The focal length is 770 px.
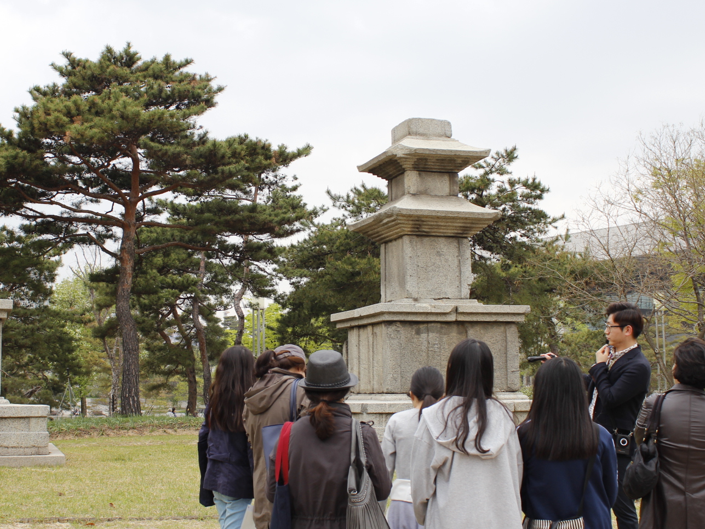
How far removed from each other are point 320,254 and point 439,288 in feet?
59.5

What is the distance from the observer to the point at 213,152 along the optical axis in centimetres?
1978

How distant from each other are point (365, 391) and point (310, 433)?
18.7 feet

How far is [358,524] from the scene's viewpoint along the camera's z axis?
2.95 m

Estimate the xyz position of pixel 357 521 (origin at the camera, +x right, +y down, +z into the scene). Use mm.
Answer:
(17, 982, 2954)

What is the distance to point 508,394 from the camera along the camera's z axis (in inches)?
336

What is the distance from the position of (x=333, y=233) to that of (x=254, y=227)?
4743 mm

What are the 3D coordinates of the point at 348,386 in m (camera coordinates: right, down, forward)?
(-0.02, 0.50, 3.17)

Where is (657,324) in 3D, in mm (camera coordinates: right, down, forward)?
(13368, 2647, 34894)

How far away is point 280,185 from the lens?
28.0 meters

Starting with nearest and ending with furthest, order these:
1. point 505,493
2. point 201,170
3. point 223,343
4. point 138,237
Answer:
1. point 505,493
2. point 201,170
3. point 138,237
4. point 223,343

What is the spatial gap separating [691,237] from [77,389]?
36.9 m

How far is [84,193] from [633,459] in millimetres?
19545

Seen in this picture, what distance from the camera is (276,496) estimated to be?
3.01 meters

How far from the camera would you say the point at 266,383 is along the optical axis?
12.8 ft

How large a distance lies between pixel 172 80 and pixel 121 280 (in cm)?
615

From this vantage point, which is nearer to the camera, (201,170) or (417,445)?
(417,445)

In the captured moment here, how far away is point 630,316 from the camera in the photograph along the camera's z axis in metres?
4.92

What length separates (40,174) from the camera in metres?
19.5

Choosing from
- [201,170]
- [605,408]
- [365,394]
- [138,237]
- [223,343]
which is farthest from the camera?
[223,343]

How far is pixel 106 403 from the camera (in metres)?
63.1

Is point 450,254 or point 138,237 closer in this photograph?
point 450,254

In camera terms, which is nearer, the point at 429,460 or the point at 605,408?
the point at 429,460
